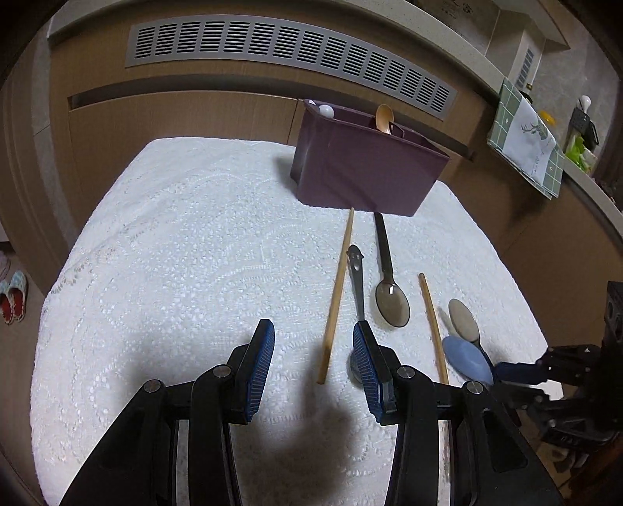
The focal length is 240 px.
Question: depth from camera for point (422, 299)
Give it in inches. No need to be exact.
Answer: 9 in.

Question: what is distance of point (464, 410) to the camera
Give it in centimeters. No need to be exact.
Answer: 5 cm.

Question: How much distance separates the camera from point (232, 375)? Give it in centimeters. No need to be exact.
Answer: 7 cm.

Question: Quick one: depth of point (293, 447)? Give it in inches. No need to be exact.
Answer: 4 in.

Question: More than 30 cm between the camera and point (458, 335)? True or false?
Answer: False.

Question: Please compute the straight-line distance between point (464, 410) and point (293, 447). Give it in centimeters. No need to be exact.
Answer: 10 cm.

